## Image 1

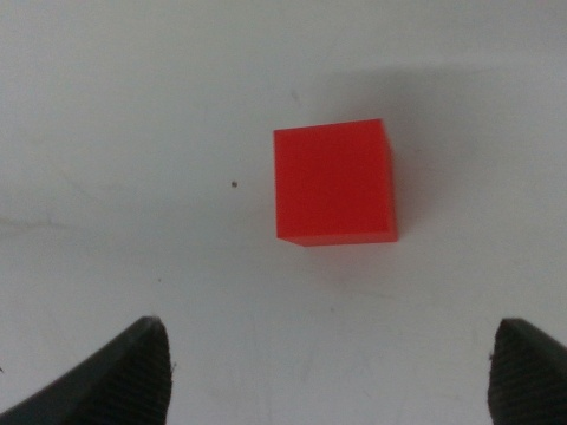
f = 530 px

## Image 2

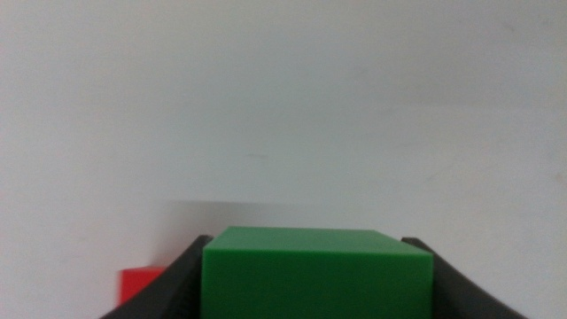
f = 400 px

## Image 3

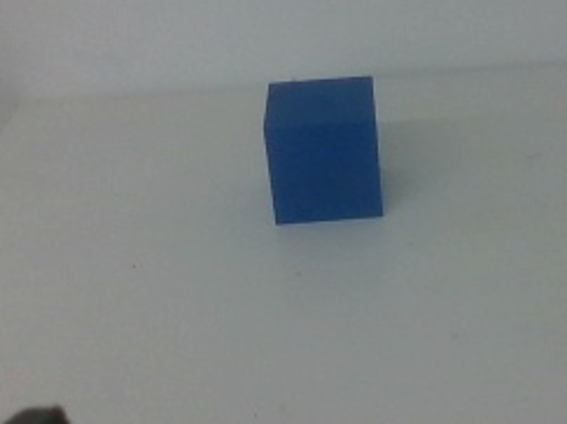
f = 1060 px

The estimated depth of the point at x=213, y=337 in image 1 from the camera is 29.7 cm.
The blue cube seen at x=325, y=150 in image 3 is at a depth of 47.1 cm.
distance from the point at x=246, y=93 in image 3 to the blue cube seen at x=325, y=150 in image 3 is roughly 18.1 cm
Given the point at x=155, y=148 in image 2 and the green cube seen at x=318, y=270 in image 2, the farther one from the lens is the point at x=155, y=148 in image 2.
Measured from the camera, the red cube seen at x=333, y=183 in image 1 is 22.5 cm away.
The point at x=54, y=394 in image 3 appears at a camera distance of 40.5 cm.
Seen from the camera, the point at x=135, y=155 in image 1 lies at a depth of 32.4 cm.
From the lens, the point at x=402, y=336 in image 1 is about 27.0 cm away.
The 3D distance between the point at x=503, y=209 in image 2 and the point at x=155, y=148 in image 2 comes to 26.5 cm.
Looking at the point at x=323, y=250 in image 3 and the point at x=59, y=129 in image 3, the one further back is the point at x=59, y=129 in image 3.
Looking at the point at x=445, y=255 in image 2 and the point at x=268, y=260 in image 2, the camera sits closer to the point at x=268, y=260 in image 2.
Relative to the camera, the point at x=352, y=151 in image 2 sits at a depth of 31.3 cm.
